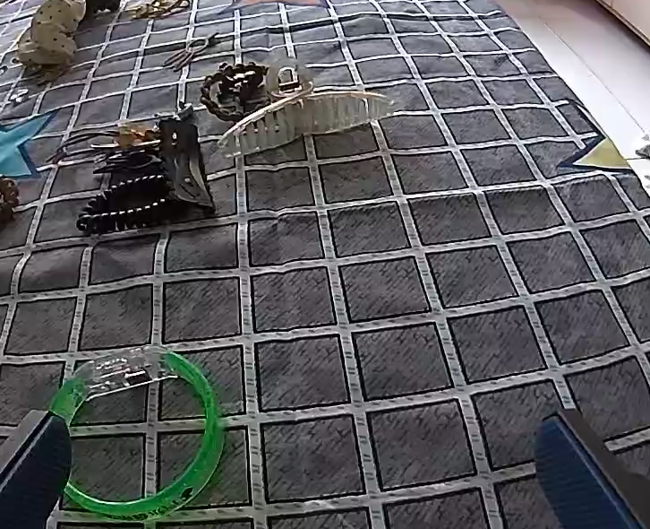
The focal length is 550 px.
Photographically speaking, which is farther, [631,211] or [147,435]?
[631,211]

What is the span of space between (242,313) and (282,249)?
43 mm

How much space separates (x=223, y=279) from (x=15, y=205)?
16.1 centimetres

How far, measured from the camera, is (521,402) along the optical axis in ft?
0.70

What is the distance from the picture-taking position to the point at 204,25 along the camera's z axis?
46.7 centimetres

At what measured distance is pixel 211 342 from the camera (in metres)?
0.24

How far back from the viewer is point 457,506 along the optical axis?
0.19m

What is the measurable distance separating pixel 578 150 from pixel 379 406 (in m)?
0.21

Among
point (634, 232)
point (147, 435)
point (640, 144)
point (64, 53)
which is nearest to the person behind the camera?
point (147, 435)

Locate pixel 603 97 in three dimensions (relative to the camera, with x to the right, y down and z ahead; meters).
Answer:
(0.778, -0.458, 1.340)

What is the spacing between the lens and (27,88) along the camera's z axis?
425mm

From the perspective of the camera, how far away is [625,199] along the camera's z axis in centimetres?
28.0

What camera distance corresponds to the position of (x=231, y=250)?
0.900 ft

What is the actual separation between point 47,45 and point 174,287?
1.067ft

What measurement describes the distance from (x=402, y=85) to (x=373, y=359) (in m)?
0.22

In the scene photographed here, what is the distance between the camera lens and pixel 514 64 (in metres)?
0.39

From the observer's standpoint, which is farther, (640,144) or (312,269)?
(640,144)

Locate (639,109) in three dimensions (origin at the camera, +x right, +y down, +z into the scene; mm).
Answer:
(872, -421, 1300)

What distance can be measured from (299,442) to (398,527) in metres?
0.05

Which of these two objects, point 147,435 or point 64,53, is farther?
point 64,53

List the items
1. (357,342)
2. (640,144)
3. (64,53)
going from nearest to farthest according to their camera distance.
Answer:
(357,342) < (64,53) < (640,144)

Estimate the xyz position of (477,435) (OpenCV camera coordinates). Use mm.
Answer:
(60, 67, 204)

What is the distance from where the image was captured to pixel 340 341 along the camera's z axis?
0.24 meters
